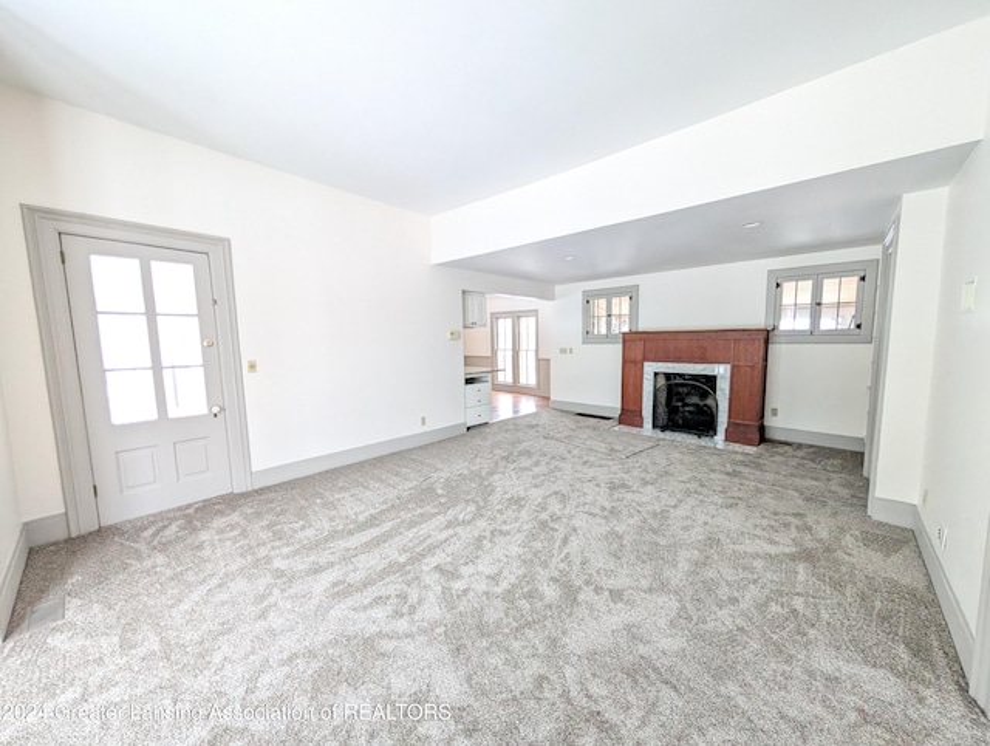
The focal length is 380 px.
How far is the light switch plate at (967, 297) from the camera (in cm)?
190.9
